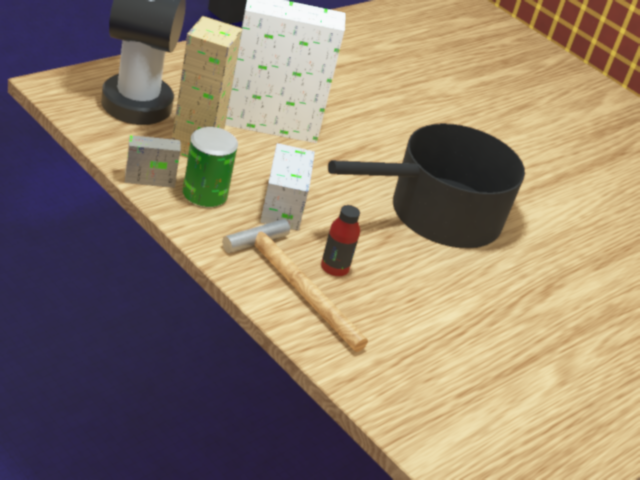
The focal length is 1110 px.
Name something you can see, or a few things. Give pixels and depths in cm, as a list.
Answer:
- pot [457,167]: 195.5 cm

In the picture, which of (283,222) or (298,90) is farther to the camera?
(298,90)

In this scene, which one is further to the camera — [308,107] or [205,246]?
[308,107]

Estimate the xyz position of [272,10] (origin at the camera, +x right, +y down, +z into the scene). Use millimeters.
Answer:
(-79, -381, 1846)

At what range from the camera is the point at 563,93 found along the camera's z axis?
2329 millimetres

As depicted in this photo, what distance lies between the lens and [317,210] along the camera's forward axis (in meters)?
1.826

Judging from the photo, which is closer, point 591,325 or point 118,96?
point 591,325

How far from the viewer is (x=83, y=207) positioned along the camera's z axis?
2.799m

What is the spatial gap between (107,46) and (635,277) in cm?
207.8

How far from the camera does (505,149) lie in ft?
6.201

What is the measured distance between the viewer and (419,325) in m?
1.653

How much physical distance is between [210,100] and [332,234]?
1.035ft

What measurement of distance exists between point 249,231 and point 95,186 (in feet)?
4.172

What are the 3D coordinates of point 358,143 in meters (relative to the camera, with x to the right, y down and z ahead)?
(0.070, -0.174, 2.012)

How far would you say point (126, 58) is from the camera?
73.61 inches

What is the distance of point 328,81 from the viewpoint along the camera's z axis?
6.251ft

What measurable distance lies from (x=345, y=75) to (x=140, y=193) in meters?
0.603

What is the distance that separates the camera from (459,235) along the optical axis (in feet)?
5.929
